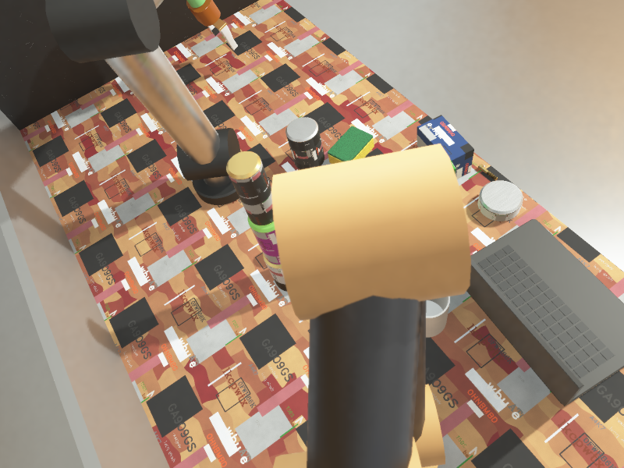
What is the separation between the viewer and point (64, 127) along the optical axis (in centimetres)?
140.9

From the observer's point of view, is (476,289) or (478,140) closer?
(476,289)

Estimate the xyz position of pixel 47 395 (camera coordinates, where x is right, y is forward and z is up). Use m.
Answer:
(-0.897, 1.687, -0.548)

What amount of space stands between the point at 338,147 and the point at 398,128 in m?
0.166

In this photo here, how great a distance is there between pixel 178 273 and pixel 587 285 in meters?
0.817

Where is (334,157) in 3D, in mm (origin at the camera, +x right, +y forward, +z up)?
(51, 1148, 175)

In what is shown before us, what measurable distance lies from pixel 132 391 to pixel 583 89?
1.995 m

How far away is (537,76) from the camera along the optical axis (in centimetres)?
209.0

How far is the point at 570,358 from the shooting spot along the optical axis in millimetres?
852

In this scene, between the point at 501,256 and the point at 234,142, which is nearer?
the point at 501,256

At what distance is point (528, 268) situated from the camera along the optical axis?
0.949 metres

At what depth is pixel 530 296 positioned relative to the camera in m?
0.920

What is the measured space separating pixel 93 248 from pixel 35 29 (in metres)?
0.606

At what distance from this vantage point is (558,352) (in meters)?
0.861

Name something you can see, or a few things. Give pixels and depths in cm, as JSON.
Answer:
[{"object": "laptop", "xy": [551, 309], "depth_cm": 90.1}, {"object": "can", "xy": [500, 200], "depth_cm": 101.2}, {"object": "sponge", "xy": [351, 146], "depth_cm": 114.7}]

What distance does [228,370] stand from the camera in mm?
953

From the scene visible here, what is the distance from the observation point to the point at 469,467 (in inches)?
31.55

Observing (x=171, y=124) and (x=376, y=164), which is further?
(x=171, y=124)
